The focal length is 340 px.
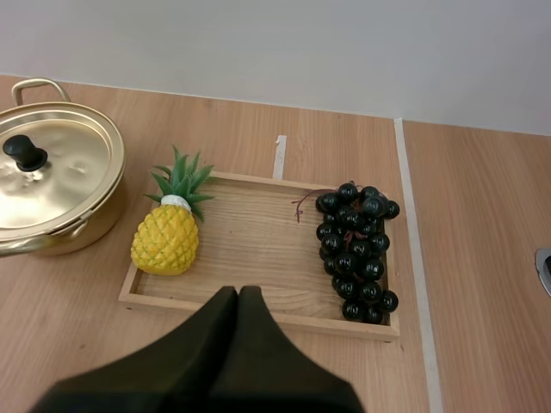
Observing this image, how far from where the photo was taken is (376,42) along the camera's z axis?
388 millimetres

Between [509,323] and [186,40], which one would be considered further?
[186,40]

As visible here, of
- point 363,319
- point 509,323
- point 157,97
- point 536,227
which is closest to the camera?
point 363,319

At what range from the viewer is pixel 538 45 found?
37.3 cm

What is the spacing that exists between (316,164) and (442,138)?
0.190 meters

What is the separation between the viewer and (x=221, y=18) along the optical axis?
0.380m

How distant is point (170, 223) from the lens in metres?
0.301

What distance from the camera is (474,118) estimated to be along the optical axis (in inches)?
18.49

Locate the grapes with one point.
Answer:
[356, 249]

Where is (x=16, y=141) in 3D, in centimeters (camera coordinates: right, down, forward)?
(-23.3, -6.1, 29.5)

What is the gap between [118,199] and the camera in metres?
0.354

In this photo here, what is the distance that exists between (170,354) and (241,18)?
39.9 cm

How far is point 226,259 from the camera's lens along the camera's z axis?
1.140 feet

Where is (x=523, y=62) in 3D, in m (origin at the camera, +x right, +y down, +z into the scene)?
(0.292, -0.175, 0.391)

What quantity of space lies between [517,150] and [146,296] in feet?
1.682

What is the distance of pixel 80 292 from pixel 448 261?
39.1 centimetres

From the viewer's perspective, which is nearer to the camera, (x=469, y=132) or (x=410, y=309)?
(x=410, y=309)

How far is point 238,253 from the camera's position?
1.154 feet
